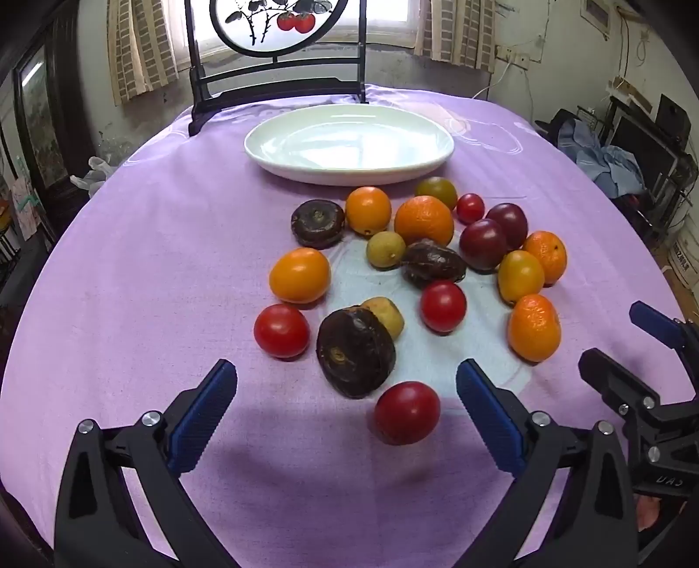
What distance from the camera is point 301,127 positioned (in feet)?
1.13

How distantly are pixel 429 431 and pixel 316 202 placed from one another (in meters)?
0.18

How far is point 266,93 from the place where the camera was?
1.408ft

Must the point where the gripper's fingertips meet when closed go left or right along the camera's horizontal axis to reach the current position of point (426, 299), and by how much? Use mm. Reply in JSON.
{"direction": "right", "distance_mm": 47}

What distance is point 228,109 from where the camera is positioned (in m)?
0.48

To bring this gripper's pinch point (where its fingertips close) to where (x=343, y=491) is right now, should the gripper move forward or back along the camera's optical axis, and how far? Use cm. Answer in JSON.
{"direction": "back", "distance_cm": 2.5}

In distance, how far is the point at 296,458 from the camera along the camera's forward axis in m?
0.12

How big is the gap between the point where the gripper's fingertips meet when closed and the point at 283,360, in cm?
4.1

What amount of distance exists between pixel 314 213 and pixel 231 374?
138 millimetres

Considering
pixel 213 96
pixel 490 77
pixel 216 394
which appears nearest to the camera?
pixel 216 394

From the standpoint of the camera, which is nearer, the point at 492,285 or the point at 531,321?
the point at 531,321

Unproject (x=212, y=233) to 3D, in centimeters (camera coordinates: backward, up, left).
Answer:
(-21.6, 4.9, 11.9)

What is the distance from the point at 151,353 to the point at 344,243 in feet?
0.55

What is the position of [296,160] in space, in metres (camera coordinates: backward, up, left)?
(-0.288, 0.150, 0.057)

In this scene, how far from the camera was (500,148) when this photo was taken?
34.5 centimetres

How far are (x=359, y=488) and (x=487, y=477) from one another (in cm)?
7.0

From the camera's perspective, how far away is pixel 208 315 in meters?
0.17

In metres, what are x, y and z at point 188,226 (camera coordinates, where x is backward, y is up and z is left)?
(-0.222, 0.059, 0.151)

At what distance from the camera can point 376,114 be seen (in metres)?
0.36

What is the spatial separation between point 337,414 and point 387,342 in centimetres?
4.9

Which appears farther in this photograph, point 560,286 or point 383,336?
point 560,286

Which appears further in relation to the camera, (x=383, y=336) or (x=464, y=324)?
(x=464, y=324)

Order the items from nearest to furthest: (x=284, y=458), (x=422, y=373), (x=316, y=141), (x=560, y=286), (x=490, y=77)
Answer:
(x=284, y=458)
(x=422, y=373)
(x=560, y=286)
(x=316, y=141)
(x=490, y=77)

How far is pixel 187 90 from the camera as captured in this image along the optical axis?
79.6 centimetres

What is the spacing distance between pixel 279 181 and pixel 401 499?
0.29 metres

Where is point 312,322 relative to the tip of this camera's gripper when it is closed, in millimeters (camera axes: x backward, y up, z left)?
(-35, 13, 21)

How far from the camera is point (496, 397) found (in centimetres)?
7.7
